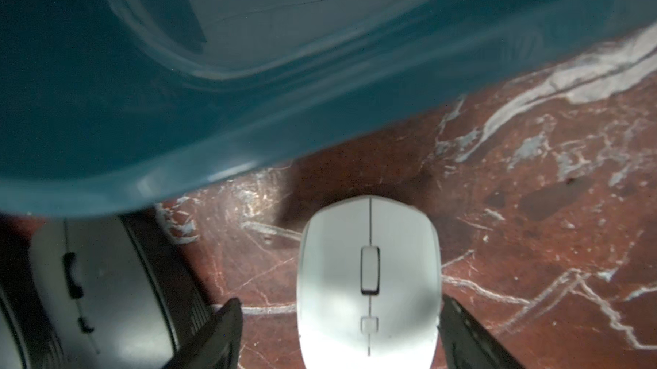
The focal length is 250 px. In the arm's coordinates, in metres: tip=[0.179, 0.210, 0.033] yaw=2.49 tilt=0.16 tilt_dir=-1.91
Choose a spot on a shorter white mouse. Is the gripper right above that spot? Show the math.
Shorter white mouse: at (368, 296)
Spot straight below the gripper: (342, 311)
Gap right in the picture ≈ 0.010 m
Gap up in the picture ≈ 0.006 m
Picture right, in the arm's axes = (cos(yaw), sin(yaw)) = (cos(2.49), sin(2.49)) = (-0.795, 0.606)
Picture up, in the arm's axes = (-sin(yaw), cos(yaw)) = (-0.606, -0.795)
Move = gap right * picture right + gap up * picture up = 0.010 * (-0.795, 0.606) + 0.006 * (-0.606, -0.795) = (-0.012, 0.001) m
Goal = tip + move = (0.179, 0.210) + (-0.012, 0.001) = (0.167, 0.211) m
Distance to move = sqrt((-0.012)^2 + 0.001^2) = 0.012 m
Lined up (within 0.02 m)? 0.012 < 0.02, so yes
